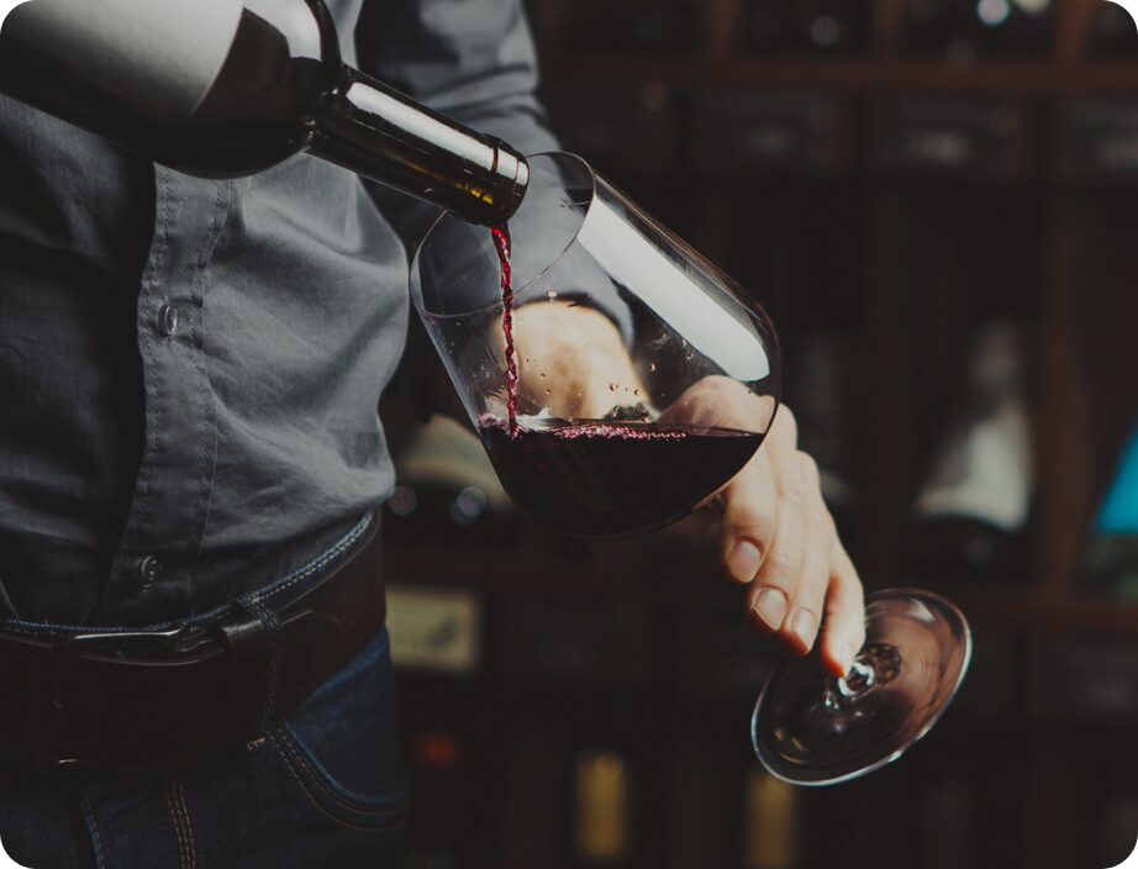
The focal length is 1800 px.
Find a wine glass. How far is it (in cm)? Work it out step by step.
Location: (652, 425)
Opposite edges: (454, 217), (904, 746)
Span in the image = √((904 - 454)² + (746 - 217)²) = 695 px
Real span ≈ 22.5 cm
Depth = focal length × real span / span in the image = 1800 × 22.5 / 695 = 58.3 cm
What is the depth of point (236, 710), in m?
0.62
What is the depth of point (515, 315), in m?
0.57
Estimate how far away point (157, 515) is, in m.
0.60
